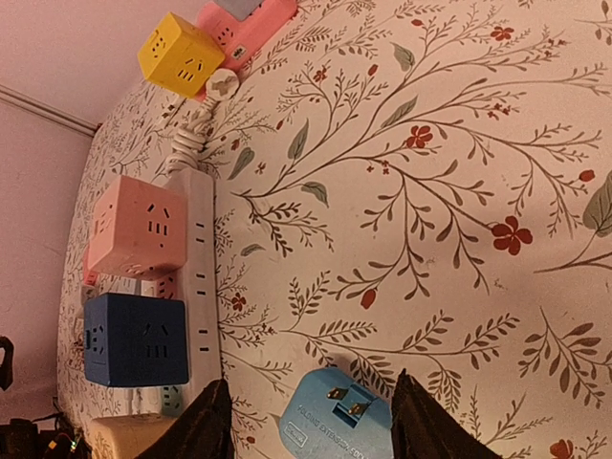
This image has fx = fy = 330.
Operator: Suppose the photo is turned upside down. Does the white power strip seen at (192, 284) end up nearer the top than the pink adapter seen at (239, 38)?
Robot: yes
Operator: Suppose the pink cube seen at (139, 225) stays put and the blue plug gets nudged toward it. Seen from the camera, does the blue plug slide right or left?
Robot: left
Operator: When rendering a z-buffer whose values increase with distance from the camera, which has the smaller value, the blue plug or the pink adapter?
Robot: the blue plug
Operator: Which side of the pink adapter needs a block so the pink cube seen at (139, 225) can't slide sideways into it, right or left, from the camera's view?
Robot: left
Operator: Within the frame, could more equal-width items be lined up side by side to the right of the white power strip than to its left?
Robot: yes
Operator: A gripper starting at the camera moves straight at a fixed speed. Which of the pink adapter or the blue plug takes more time to reach?
Robot: the pink adapter
